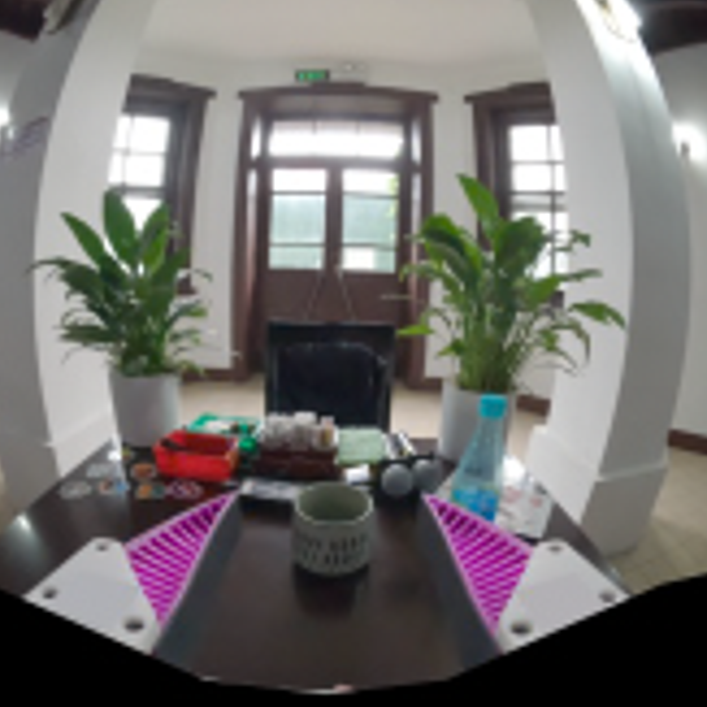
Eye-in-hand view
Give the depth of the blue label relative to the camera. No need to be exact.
Roughly 15 in.

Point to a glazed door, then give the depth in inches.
x=331, y=206, 145 in

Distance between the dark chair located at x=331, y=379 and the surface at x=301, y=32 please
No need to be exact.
Roughly 125 in.

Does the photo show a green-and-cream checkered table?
No.

